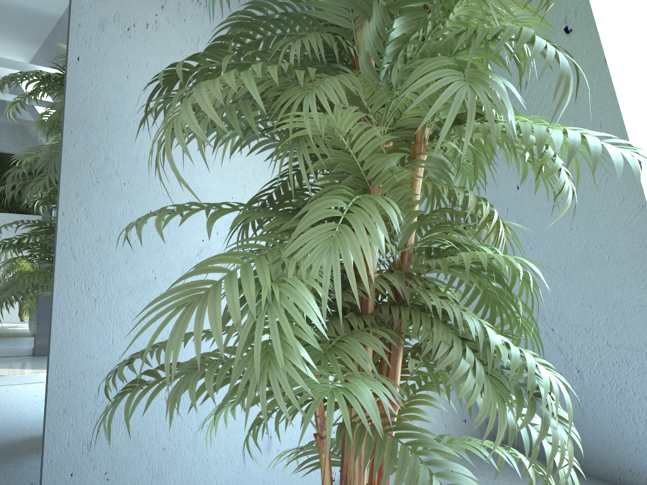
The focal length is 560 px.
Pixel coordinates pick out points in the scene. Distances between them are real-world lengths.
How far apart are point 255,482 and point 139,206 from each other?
1142mm

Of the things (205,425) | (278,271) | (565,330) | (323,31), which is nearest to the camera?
(278,271)

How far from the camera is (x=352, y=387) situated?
795 mm

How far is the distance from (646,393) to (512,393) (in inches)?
43.6

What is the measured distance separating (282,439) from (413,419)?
124 cm

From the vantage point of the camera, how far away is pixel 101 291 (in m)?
1.82

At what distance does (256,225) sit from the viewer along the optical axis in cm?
215

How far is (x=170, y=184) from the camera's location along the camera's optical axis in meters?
1.95

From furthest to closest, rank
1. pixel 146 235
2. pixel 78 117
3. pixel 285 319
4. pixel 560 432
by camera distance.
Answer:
pixel 146 235, pixel 78 117, pixel 560 432, pixel 285 319

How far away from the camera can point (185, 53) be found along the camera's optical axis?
1.97 m

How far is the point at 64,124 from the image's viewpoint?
1743 mm

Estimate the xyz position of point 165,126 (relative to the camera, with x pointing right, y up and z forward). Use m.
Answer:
(-0.20, 0.15, 0.72)

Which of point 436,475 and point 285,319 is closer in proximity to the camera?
point 285,319

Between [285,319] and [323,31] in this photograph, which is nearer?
[285,319]

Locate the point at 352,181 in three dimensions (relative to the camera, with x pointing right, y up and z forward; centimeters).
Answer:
(5, 11, 102)

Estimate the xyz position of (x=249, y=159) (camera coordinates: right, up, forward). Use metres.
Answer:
(-0.28, 0.32, 2.13)

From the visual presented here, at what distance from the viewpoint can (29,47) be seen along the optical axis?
170 centimetres

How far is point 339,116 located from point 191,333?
0.48 meters

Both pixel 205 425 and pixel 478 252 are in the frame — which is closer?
pixel 478 252

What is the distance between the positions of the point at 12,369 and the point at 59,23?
3.52ft

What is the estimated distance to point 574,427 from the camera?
3.01 ft

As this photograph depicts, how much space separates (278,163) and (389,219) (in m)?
1.21

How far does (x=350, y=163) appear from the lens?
0.98 metres
